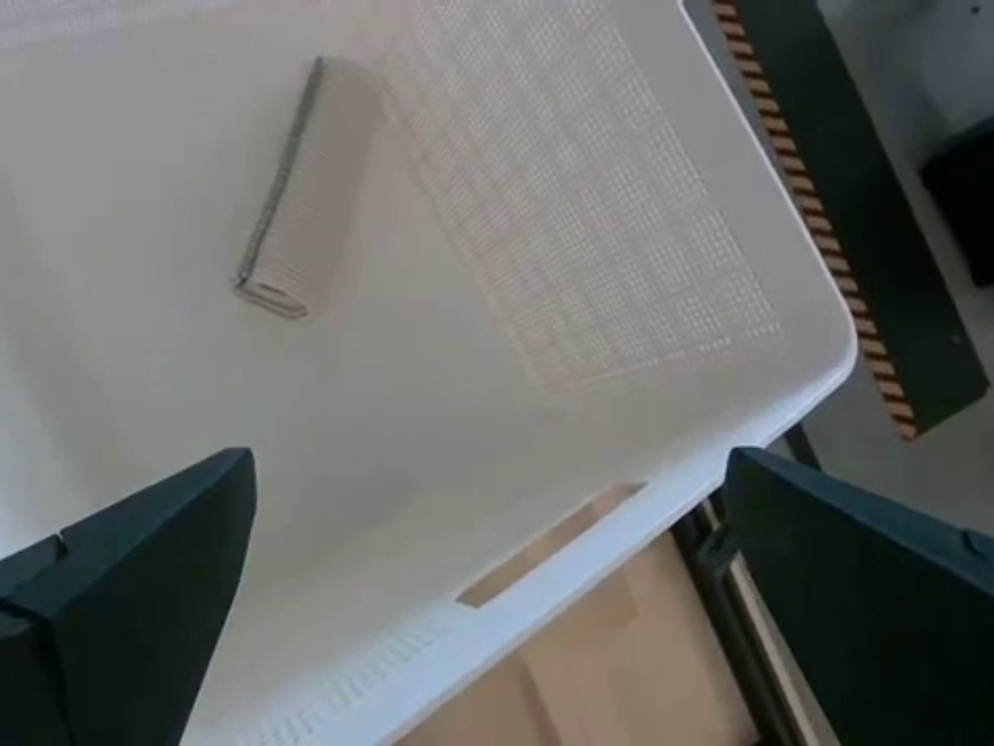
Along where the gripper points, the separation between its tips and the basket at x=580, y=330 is 275 mm.
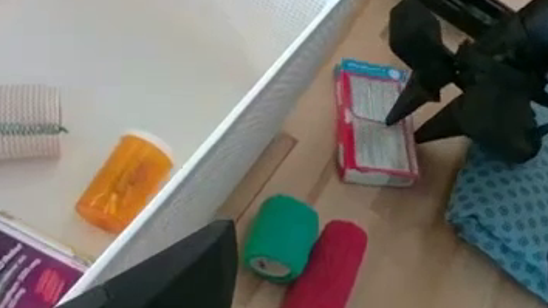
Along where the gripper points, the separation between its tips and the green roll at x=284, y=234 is 229 mm.
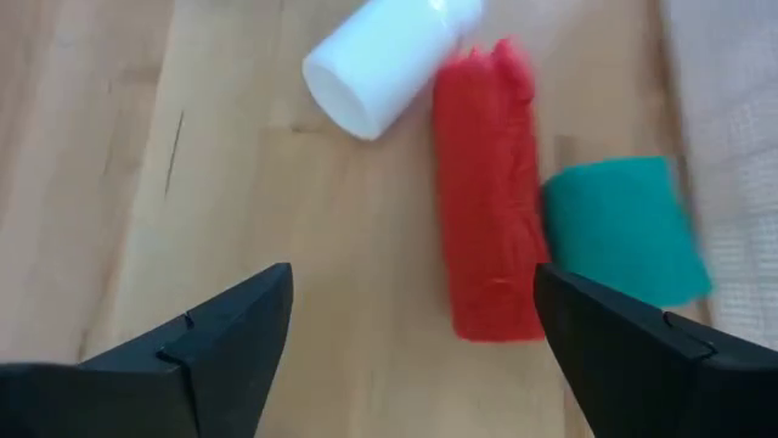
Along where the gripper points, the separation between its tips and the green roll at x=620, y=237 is 29 mm.
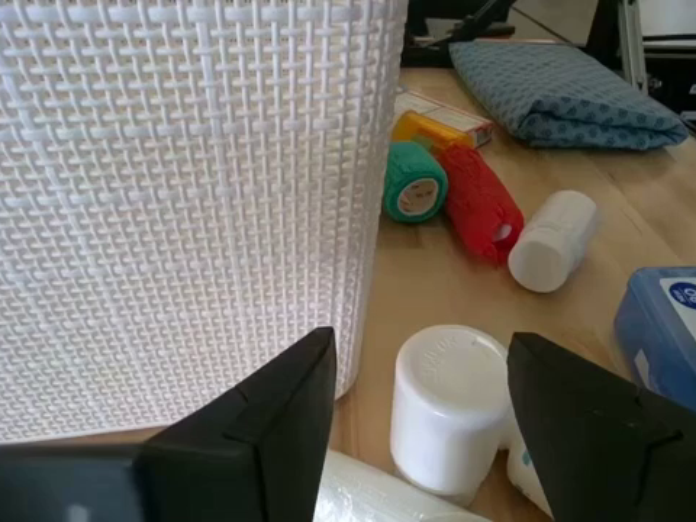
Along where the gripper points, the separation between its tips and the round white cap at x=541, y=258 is 173 mm.
